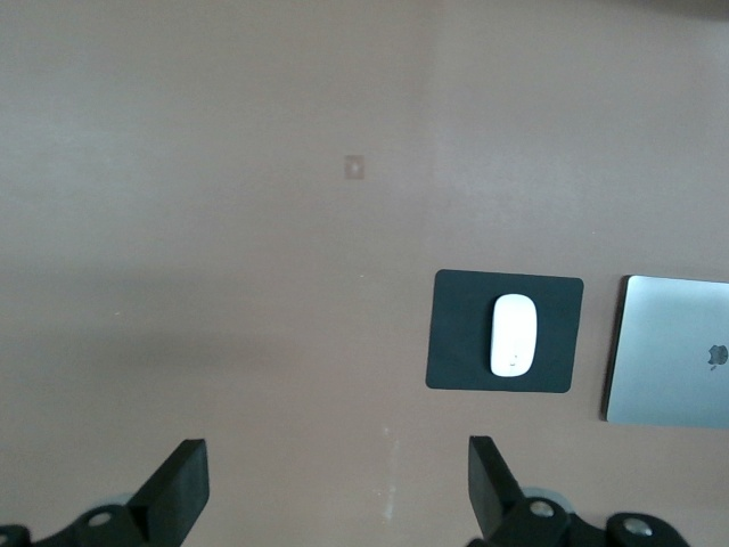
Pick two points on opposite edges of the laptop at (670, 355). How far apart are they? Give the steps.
True size ≈ 21.2 cm
Endpoints: (666, 425), (675, 280)
Apparent size = √((675 - 666)² + (425 - 280)²) = 145 px
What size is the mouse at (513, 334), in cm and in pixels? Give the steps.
True size ≈ 10.9 cm
Endpoints: (511, 376), (516, 294)
Apparent size = √((516 - 511)² + (376 - 294)²) = 82 px
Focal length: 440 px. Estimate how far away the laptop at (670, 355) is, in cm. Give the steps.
Depth = focal length × true size / apparent size = 440 × 21.2 / 145 = 64.3 cm
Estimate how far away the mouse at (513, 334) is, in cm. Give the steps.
Depth = focal length × true size / apparent size = 440 × 10.9 / 82 = 58.5 cm
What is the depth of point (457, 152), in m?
0.556
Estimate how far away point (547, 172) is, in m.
0.570
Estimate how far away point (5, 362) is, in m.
0.543
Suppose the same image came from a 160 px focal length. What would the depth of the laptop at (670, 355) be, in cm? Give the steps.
Depth = focal length × true size / apparent size = 160 × 21.2 / 145 = 23.4 cm
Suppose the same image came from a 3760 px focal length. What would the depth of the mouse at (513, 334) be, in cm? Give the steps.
Depth = focal length × true size / apparent size = 3760 × 10.9 / 82 = 499.8 cm
